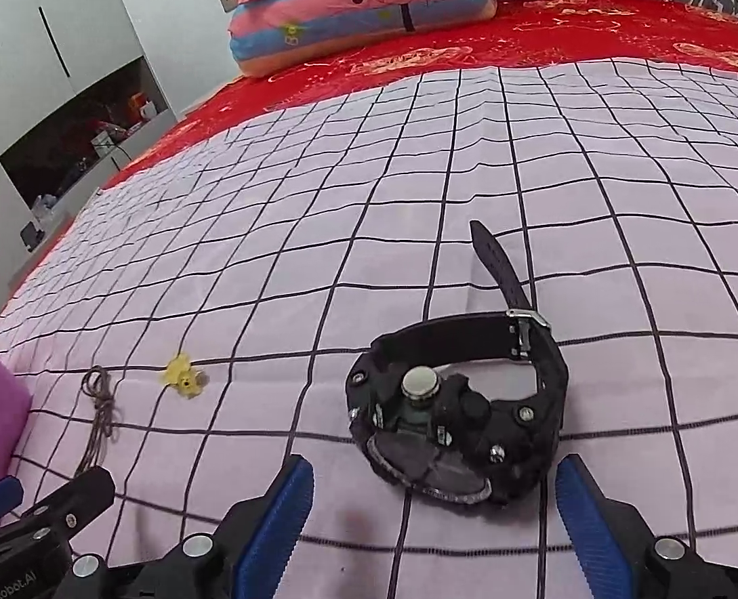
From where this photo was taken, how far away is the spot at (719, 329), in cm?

12.2 centimetres

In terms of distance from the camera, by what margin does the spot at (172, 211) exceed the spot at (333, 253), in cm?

16.3 centimetres

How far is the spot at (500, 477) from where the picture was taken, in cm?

9.7 centimetres

